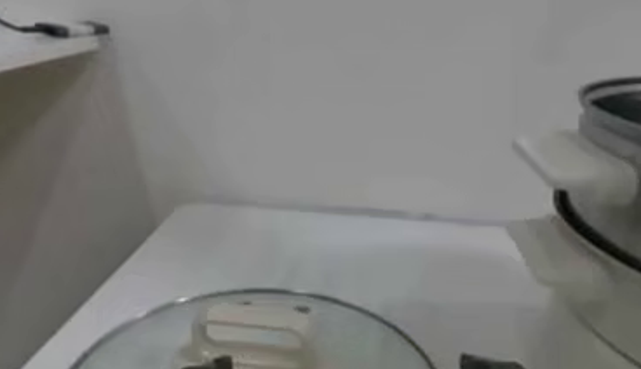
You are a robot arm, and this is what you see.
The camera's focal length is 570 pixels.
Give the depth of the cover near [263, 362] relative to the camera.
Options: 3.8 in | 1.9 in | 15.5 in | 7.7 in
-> 15.5 in
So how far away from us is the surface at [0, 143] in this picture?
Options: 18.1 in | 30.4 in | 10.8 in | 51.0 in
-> 30.4 in
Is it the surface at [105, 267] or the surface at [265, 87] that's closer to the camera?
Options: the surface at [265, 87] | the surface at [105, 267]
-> the surface at [265, 87]
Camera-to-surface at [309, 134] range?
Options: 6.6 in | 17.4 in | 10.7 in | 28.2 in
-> 28.2 in
